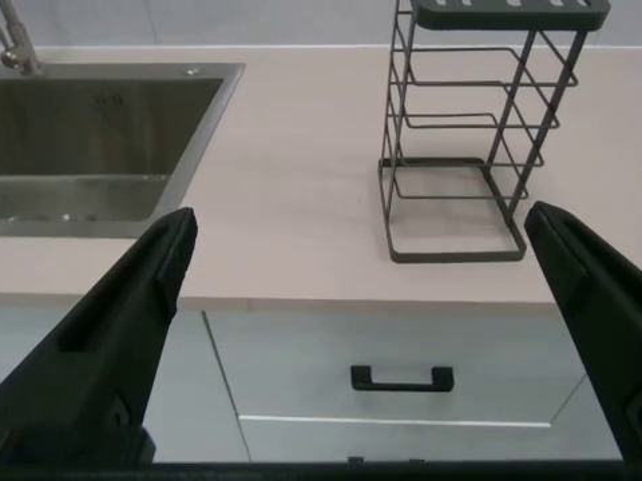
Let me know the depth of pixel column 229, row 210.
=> 0.433 meters
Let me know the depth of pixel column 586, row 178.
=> 0.456 meters
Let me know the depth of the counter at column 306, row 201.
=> 0.440 meters
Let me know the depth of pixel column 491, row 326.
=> 0.381 meters
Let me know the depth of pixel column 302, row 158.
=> 0.499 meters
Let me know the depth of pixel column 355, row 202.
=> 0.435 meters
